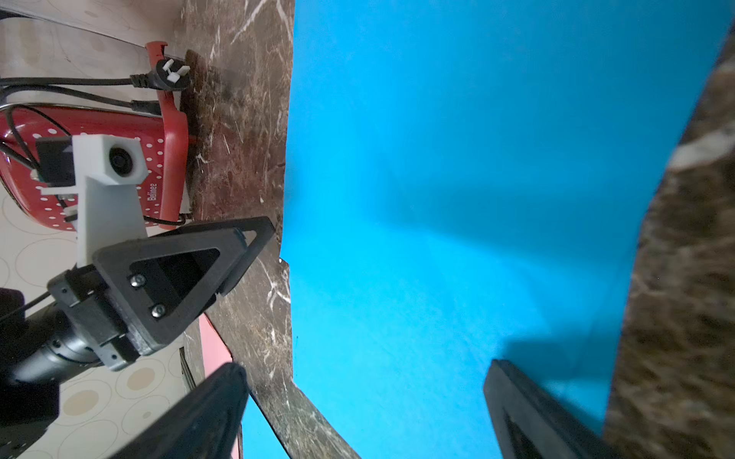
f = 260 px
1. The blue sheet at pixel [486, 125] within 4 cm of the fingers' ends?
no
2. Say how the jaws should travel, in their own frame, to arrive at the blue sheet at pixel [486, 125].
right 4.3 cm, up 7.7 cm, forward 3.6 cm
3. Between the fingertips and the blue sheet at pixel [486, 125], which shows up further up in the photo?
the blue sheet at pixel [486, 125]
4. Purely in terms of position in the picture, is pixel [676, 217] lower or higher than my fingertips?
higher
